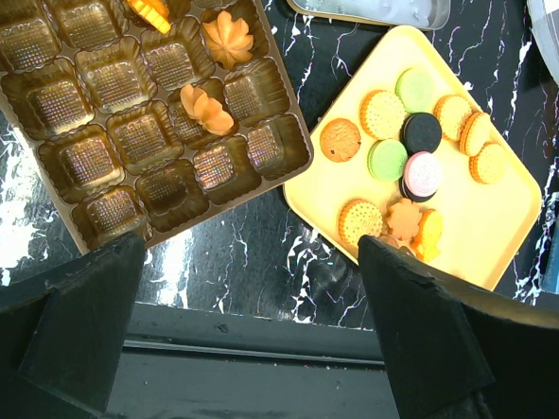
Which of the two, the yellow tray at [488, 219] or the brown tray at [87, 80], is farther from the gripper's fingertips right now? The yellow tray
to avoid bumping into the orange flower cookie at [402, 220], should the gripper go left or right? Left
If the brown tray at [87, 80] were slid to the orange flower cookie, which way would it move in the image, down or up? Down
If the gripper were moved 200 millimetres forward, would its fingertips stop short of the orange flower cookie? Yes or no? No
